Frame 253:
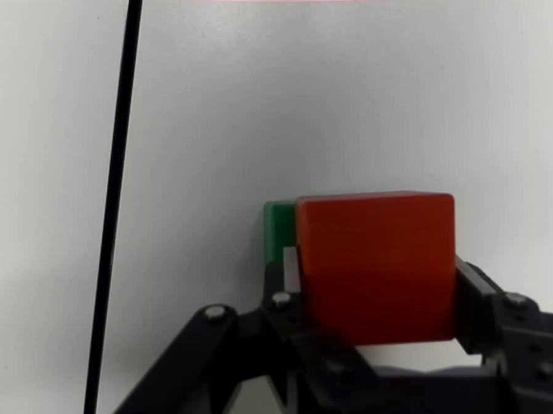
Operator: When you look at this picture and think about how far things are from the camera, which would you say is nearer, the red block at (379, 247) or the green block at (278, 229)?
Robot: red block
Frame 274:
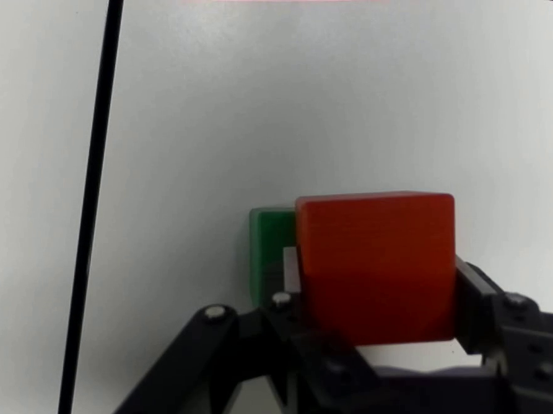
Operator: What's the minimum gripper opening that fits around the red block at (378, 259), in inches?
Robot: 2.1
